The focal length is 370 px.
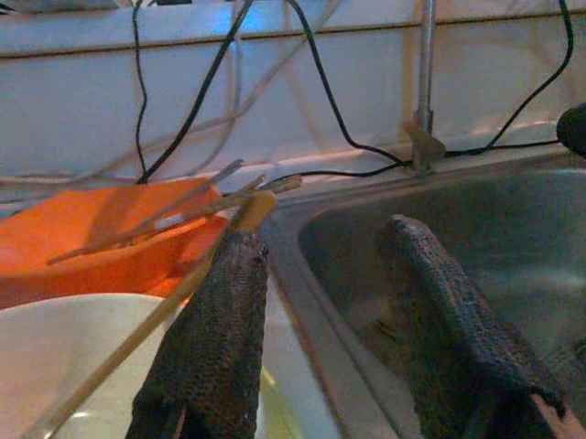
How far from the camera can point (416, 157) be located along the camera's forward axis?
522mm

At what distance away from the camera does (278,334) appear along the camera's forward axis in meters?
0.247

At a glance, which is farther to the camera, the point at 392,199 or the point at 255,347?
the point at 392,199

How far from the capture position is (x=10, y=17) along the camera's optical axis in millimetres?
385

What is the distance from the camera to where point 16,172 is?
0.441 m

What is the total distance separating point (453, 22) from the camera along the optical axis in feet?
1.688

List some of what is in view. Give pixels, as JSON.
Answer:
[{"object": "wooden stick", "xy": [183, 288]}]

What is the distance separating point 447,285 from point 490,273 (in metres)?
0.571

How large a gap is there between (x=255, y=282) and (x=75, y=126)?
455 millimetres

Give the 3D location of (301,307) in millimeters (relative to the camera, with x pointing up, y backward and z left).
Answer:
(-64, -272, -4)

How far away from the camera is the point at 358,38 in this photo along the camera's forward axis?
1.629ft

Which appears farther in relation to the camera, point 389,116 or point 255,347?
point 389,116

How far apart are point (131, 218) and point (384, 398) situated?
29.2 centimetres

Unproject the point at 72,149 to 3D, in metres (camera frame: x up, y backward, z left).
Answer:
(0.086, -0.445, 0.270)

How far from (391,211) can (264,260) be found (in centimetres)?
42.3

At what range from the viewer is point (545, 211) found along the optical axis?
542mm

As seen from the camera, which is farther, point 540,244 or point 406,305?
point 540,244

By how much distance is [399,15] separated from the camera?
0.486 meters
